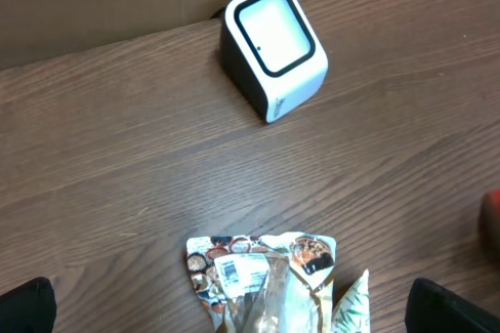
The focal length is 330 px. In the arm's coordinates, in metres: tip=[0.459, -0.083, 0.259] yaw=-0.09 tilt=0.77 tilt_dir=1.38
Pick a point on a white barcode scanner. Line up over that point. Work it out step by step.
White barcode scanner: at (273, 54)
Where the gripper would land: (199, 289)
Gap right in the image ≈ 0.069 m
Gap up in the image ≈ 0.235 m
Image right, in the arm's axes = (cos(yaw), sin(yaw)) = (cos(-0.09), sin(-0.09)) = (0.996, -0.090)
Image up, in the arm's axes = (-sin(yaw), cos(yaw)) = (0.090, 0.996)
Move = gap right × image right + gap up × image up = 0.069 × (0.996, -0.090) + 0.235 × (0.090, 0.996) = (0.090, 0.228) m
Target = tip + move = (0.459, -0.083) + (0.090, 0.228) = (0.549, 0.145) m
Distance to move = √(0.090² + 0.228²) = 0.245 m
Lined up already (within 0.02 m)? 0.245 ≥ 0.02, so no
